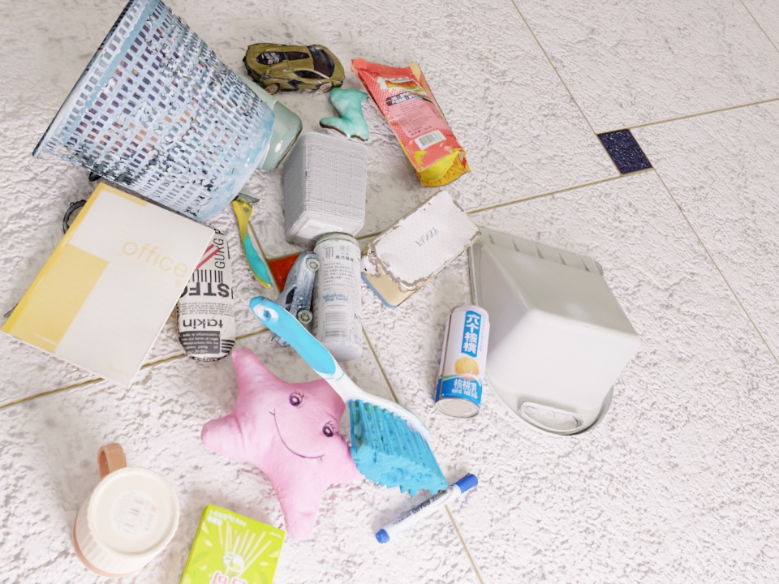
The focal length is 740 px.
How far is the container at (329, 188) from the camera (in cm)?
92.1
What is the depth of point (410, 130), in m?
1.02
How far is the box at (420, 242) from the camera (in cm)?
96.0
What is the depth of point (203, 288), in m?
0.80
